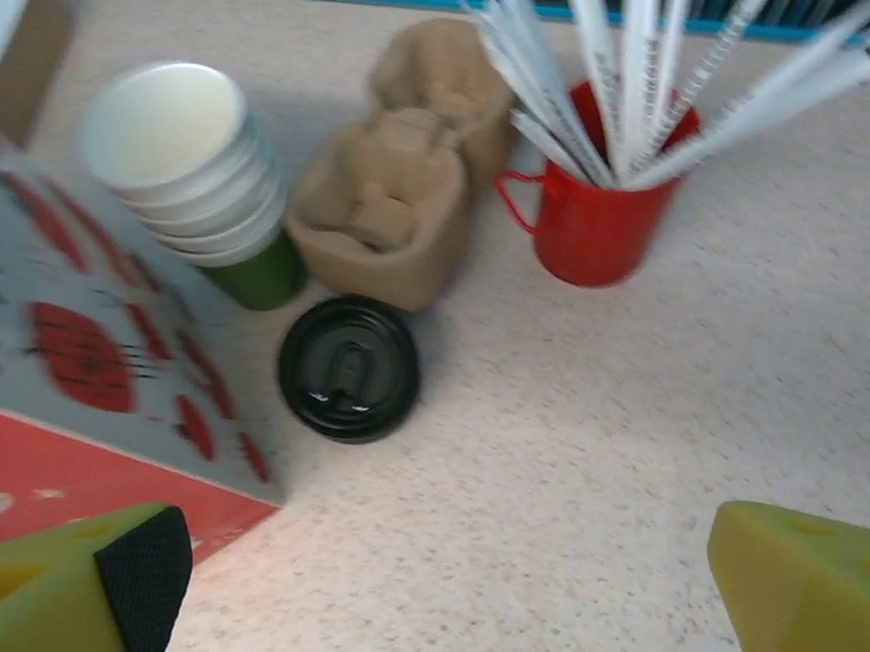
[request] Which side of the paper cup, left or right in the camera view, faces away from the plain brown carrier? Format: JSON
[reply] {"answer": "left"}
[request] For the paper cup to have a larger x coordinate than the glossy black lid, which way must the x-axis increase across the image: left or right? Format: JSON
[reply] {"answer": "left"}
